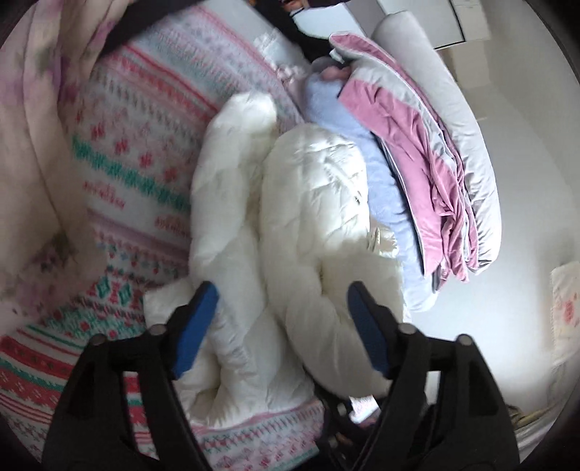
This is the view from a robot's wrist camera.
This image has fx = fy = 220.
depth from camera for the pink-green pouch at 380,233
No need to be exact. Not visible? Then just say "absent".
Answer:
absent
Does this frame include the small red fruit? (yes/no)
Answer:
No.
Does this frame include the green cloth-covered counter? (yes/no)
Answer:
No.
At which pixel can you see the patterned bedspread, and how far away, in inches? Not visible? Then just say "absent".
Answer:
120,152, 6 in
